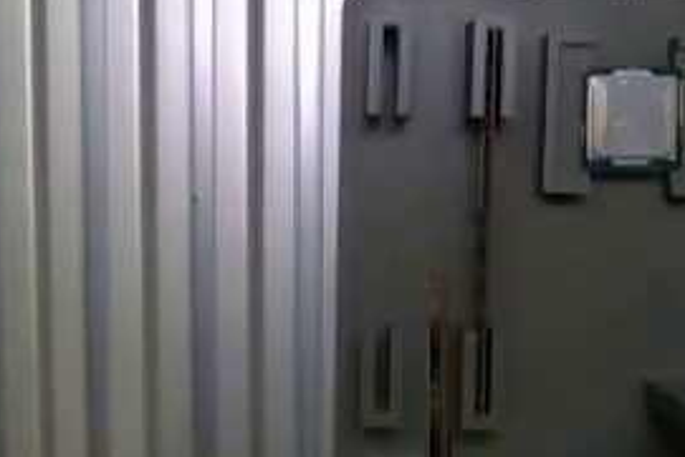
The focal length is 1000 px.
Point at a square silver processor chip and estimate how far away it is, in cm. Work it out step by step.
Position in the image: (630, 104)
Opposite edges: (633, 69), (633, 170)
Apparent size = 170 - 69 = 101 px
Actual size ≈ 3.6 cm
Depth = focal length · actual size / apparent size = 1000 · 3.6 / 101 = 35.6 cm
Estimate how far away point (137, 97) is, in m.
0.367
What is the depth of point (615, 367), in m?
0.373
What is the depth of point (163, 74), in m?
0.367
